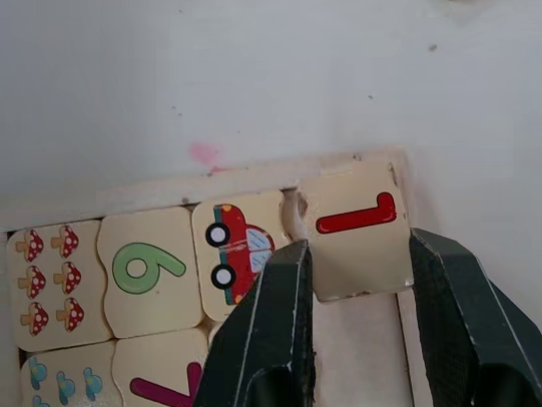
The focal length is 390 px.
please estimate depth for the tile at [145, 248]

114 millimeters

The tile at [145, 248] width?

26 millimeters

